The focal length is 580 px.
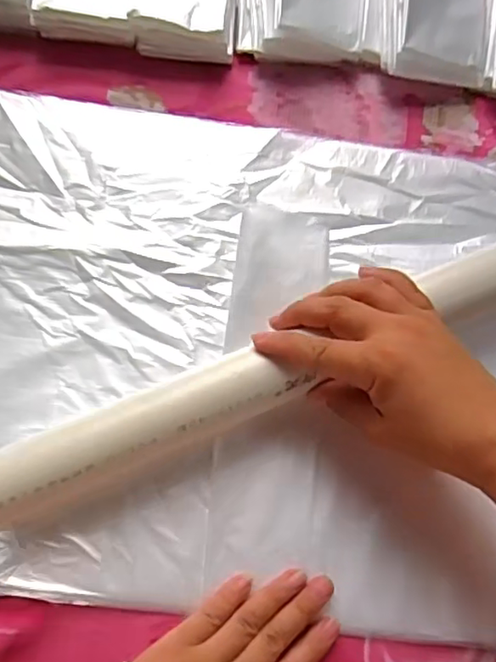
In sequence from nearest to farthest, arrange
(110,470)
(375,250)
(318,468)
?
(110,470), (318,468), (375,250)

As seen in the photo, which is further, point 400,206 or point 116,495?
point 400,206

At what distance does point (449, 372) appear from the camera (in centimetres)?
28.5

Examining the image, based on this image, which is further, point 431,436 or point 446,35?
point 446,35

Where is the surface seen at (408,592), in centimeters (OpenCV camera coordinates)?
(9.5, 15.5, 33.1)

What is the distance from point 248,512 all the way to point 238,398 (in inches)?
2.89

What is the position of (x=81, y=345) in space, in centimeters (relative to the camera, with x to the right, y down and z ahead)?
(-10.2, 1.0, 35.6)

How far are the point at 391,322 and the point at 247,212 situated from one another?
0.123m

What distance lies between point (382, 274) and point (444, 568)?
17.8cm

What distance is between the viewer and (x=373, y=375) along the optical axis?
28.9 cm

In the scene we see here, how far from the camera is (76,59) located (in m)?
0.421

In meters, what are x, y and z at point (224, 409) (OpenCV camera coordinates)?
(-0.013, 0.043, 0.316)

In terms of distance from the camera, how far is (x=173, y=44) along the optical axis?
414mm

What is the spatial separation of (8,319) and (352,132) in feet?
0.856

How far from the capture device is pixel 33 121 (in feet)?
1.300

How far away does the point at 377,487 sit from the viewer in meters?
0.346

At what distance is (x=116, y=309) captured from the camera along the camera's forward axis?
364mm

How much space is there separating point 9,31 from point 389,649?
0.467 metres

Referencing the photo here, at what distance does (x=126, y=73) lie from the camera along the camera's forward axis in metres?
0.420

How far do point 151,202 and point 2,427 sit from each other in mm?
169

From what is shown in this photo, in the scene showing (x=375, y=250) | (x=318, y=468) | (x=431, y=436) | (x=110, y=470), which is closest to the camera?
(x=431, y=436)

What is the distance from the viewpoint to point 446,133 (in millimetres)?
427

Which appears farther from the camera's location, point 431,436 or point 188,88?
point 188,88
